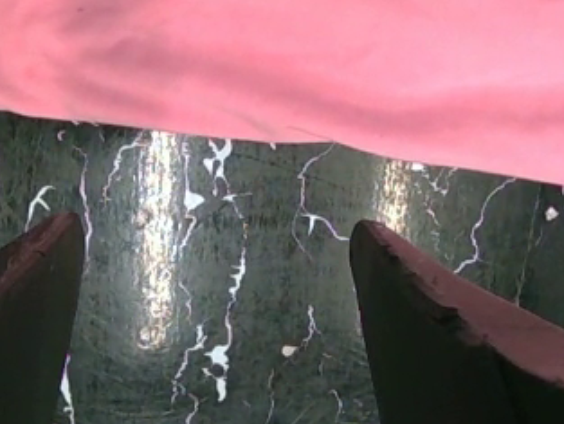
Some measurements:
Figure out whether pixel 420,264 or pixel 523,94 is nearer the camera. Pixel 420,264.
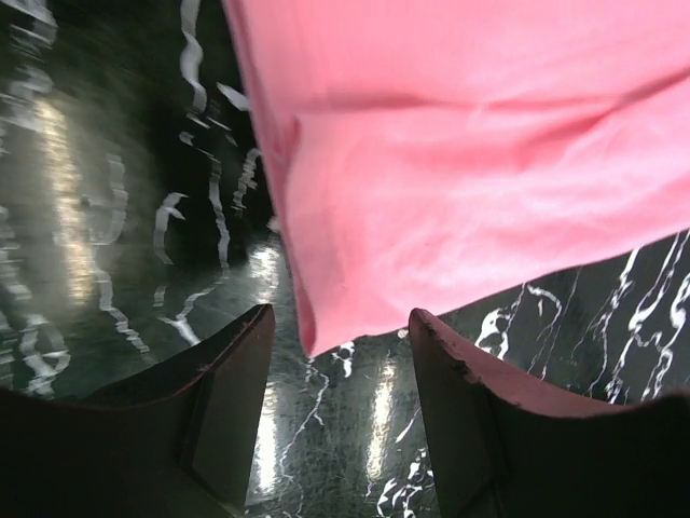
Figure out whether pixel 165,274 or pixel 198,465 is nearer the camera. Pixel 198,465.
